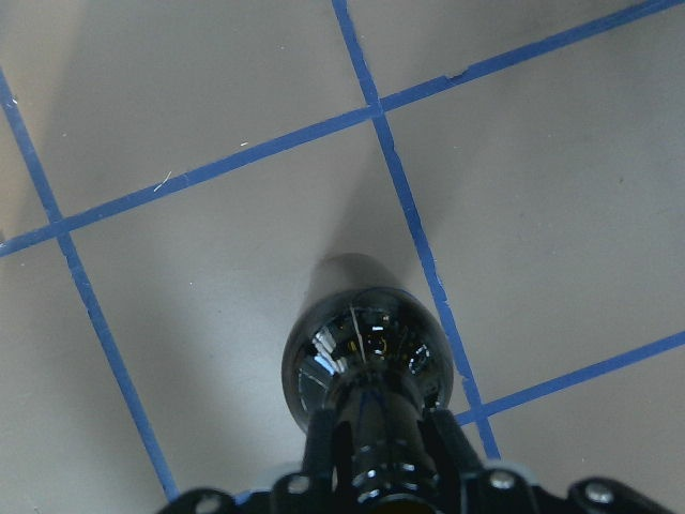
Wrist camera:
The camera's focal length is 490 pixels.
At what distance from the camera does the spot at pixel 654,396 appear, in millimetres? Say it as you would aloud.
Three hundred seventy-eight millimetres.
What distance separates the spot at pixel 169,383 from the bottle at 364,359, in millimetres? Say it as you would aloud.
Two hundred thirty-five millimetres.
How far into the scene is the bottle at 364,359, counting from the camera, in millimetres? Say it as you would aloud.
One hundred eighty-eight millimetres.
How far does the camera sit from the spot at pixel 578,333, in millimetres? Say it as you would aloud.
Three hundred seventy-one millimetres.
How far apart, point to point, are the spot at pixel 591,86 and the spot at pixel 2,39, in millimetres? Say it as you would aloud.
Four hundred fourteen millimetres.
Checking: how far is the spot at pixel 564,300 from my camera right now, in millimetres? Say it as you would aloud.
Three hundred sixty-eight millimetres.
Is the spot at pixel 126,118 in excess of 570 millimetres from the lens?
No.
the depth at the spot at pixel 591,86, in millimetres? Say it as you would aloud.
Three hundred fifty-two millimetres.
